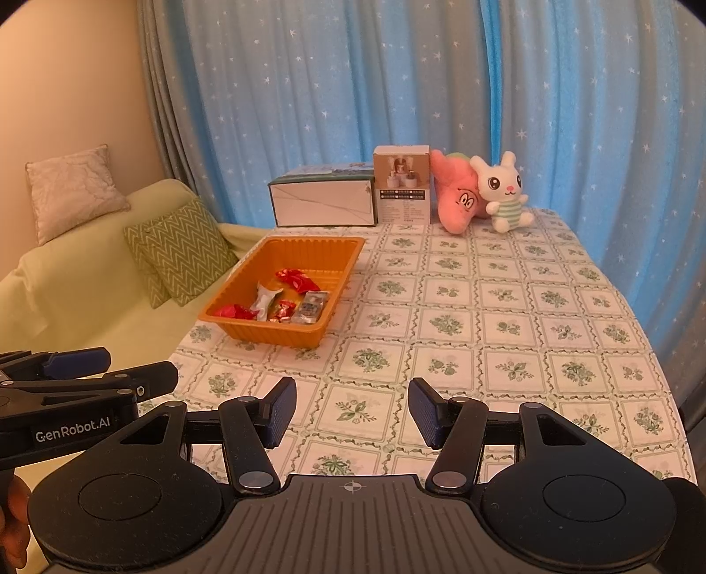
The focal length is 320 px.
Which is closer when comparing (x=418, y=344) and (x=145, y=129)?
(x=418, y=344)

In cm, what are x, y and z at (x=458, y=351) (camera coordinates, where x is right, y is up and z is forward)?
(15.3, -6.5, 45.2)

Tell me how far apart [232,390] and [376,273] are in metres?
0.347

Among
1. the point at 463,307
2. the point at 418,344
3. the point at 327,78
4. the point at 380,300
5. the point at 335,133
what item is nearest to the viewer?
the point at 418,344

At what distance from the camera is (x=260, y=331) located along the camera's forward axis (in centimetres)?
47.9

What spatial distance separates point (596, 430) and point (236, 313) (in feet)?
1.722

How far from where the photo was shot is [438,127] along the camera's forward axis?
2.893 feet

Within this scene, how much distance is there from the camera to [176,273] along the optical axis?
122.4 centimetres

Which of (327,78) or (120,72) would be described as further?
(120,72)

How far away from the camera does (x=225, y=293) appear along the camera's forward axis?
53.2 cm

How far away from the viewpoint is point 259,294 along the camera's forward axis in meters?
0.572

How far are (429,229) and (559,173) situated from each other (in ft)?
1.573

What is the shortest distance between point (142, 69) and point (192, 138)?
59.3 centimetres

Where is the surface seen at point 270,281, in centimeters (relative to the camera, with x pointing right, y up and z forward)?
(-16.4, 5.0, 65.5)

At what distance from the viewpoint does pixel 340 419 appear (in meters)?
0.388

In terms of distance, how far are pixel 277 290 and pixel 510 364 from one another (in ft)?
1.424

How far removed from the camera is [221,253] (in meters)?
1.382

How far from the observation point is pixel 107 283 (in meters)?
1.109

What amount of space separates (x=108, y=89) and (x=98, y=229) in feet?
2.560

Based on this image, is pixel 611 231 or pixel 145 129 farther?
pixel 145 129

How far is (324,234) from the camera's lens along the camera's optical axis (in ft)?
2.647

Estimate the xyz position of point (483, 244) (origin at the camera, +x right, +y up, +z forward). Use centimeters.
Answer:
(29.0, 13.4, 68.0)

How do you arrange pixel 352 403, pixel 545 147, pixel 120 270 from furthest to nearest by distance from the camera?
pixel 120 270 > pixel 545 147 > pixel 352 403
